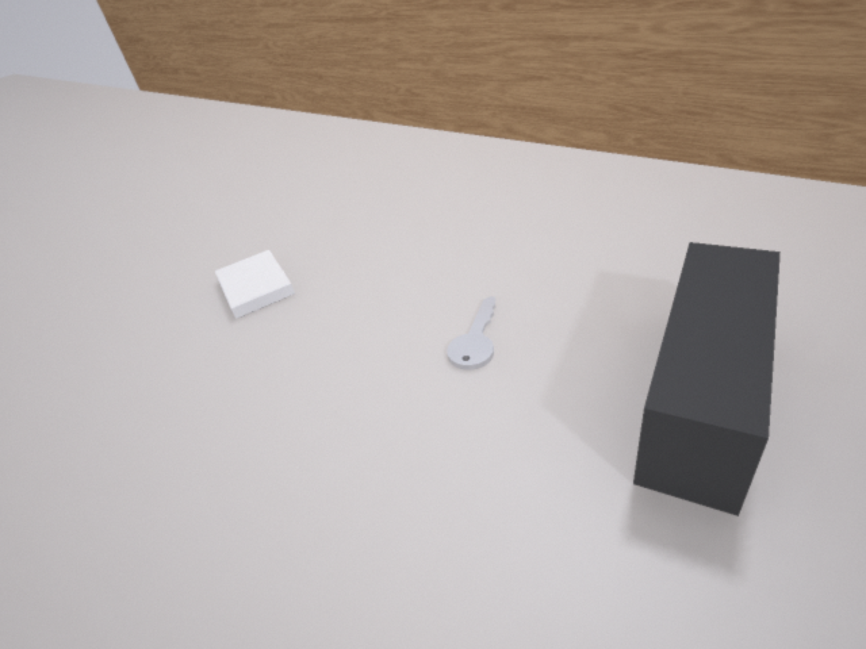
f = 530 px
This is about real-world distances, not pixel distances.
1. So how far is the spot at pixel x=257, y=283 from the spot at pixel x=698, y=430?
25.7 centimetres.
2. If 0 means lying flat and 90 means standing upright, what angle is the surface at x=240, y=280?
0 degrees.
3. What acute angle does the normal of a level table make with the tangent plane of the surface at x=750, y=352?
90 degrees.
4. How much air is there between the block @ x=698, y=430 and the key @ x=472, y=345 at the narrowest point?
7.4 centimetres.
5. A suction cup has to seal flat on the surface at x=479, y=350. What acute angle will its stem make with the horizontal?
90 degrees.
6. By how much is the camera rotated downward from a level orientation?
39 degrees.
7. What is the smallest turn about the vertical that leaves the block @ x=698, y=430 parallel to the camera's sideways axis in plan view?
63 degrees.
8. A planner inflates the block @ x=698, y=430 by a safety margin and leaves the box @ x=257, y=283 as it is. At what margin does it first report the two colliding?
21.1 centimetres.
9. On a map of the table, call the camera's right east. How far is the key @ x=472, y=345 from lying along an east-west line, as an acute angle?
61 degrees.
